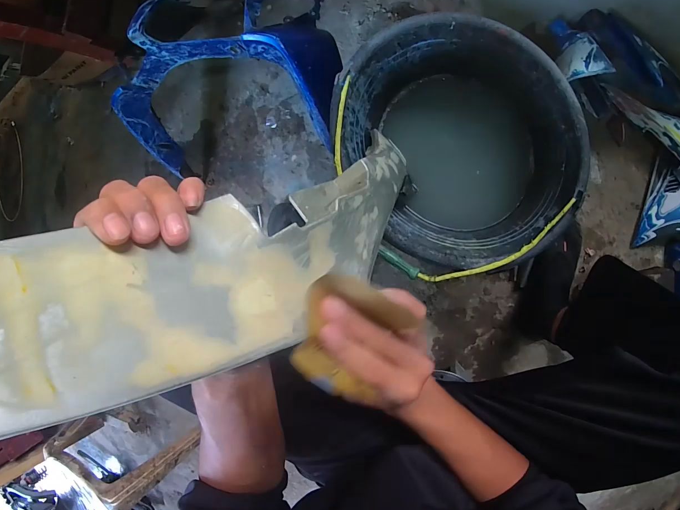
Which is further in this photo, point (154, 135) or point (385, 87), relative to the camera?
point (154, 135)

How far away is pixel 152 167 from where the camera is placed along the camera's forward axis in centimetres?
79.9

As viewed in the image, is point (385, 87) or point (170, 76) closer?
point (385, 87)

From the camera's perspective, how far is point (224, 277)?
0.170 meters

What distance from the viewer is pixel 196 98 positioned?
2.417 ft

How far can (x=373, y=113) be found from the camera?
1.603 feet

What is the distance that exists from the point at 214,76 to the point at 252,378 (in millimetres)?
776

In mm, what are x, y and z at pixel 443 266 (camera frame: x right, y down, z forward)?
(124, 12, 397)

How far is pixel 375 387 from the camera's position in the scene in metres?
0.223

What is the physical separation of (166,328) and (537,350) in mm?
703

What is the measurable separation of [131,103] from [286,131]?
321 mm

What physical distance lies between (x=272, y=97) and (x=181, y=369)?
0.686 m

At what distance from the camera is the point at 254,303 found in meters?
0.178

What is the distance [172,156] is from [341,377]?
603 millimetres

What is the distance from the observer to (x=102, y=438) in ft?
3.456

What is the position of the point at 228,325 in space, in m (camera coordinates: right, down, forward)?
(-0.055, 0.035, 0.162)

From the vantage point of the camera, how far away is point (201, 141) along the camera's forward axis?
2.485 ft

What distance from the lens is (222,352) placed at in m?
0.153

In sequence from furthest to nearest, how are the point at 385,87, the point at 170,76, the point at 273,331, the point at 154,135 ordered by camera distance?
the point at 170,76
the point at 154,135
the point at 385,87
the point at 273,331

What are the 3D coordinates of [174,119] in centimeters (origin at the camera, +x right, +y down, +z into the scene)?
(-41.3, -36.8, 77.5)

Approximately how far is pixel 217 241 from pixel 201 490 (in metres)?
0.265

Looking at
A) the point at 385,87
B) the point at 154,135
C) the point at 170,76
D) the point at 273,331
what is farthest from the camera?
the point at 170,76
